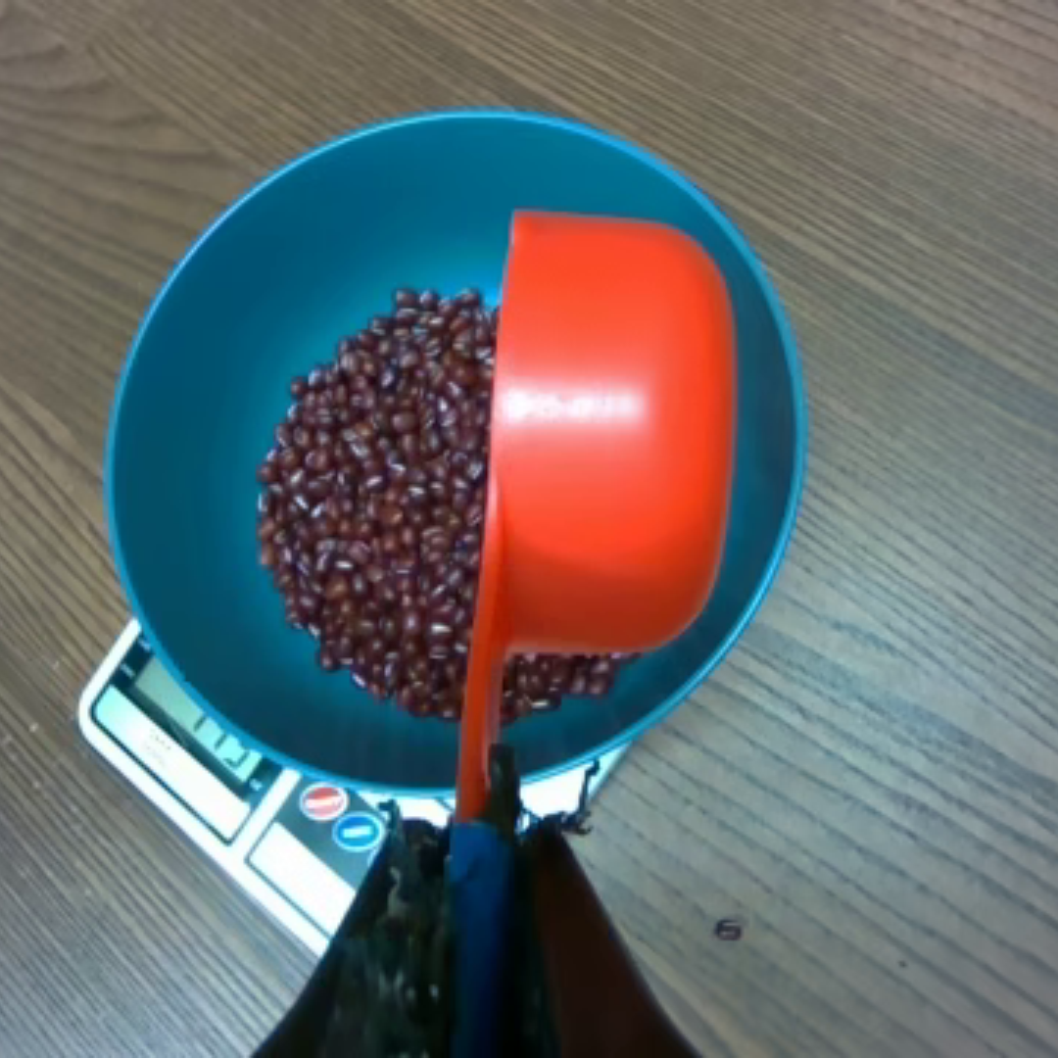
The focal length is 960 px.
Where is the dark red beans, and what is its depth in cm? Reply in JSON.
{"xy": [362, 536], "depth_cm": 27.2}
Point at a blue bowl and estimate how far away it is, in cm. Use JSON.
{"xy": [168, 377], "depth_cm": 25.2}
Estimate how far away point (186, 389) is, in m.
0.258
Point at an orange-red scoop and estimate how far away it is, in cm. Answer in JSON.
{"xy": [603, 442], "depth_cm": 9.5}
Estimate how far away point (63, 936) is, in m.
0.316
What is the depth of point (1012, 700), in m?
0.284
